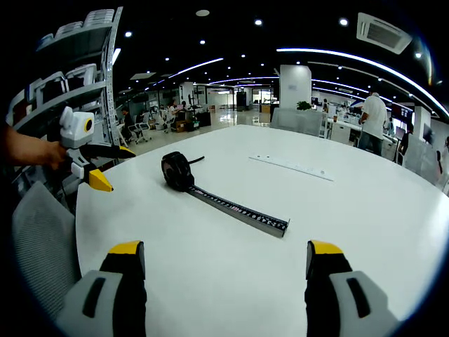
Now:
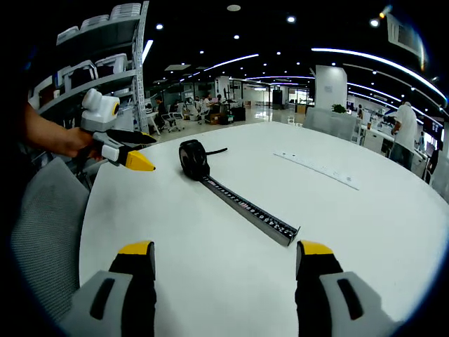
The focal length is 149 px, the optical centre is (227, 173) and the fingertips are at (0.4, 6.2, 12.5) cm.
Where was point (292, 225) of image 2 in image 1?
[283, 218]
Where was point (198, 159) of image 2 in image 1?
[183, 170]
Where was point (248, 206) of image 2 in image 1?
[239, 208]
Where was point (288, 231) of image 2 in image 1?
[280, 224]
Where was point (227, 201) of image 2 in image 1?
[217, 207]
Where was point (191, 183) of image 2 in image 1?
[177, 194]
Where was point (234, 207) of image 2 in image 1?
[225, 211]
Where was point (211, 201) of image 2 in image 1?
[200, 208]
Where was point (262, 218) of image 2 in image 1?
[254, 217]
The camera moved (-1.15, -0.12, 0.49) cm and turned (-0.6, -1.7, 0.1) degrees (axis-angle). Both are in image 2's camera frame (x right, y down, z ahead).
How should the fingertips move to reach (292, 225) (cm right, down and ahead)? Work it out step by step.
Same point in image 1: (283, 218)
Lens distortion: too large to triangulate
Depth: about 23.0 cm
Right of the camera: about 11.5 cm
Down from the camera: about 9.1 cm
From the fingertips = (right, down, depth) - fingertips = (11.5, 9.1, 23.0) - (0.4, 6.2, 12.5) = (11.1, 2.9, 10.5) cm
Is that point where the fingertips would close? no
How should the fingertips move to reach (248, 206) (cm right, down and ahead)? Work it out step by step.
Same point in image 1: (239, 208)
Lens distortion: small
With the camera's turn undone = (239, 208) rotated by (0.6, 1.7, -0.1) degrees = (243, 206)
Parallax in x = 243 - 248 = -5 px, too small to triangulate
Depth: about 26.7 cm
Right of the camera: about 3.9 cm
Down from the camera: about 6.0 cm
From the fingertips = (right, down, depth) - fingertips = (3.9, 6.0, 26.7) - (0.4, 6.2, 12.5) = (3.5, -0.2, 14.2) cm
Is that point where the fingertips would close? no
